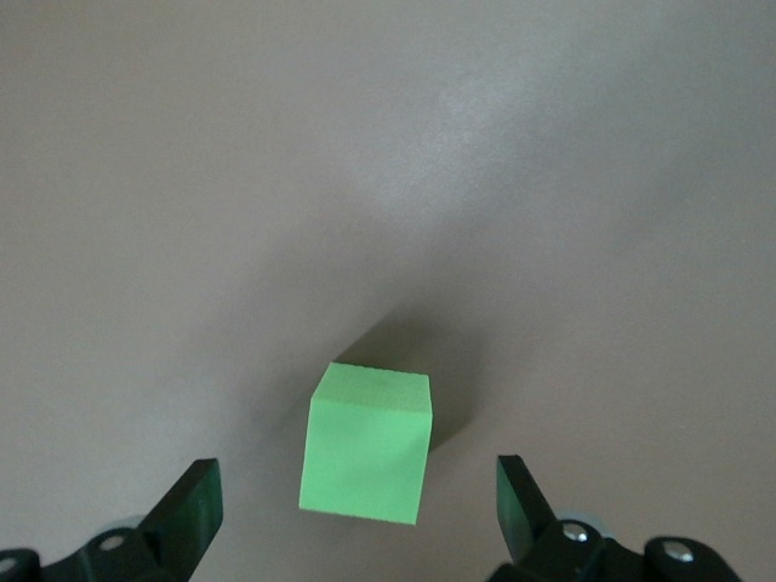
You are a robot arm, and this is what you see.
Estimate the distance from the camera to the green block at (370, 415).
around 235mm

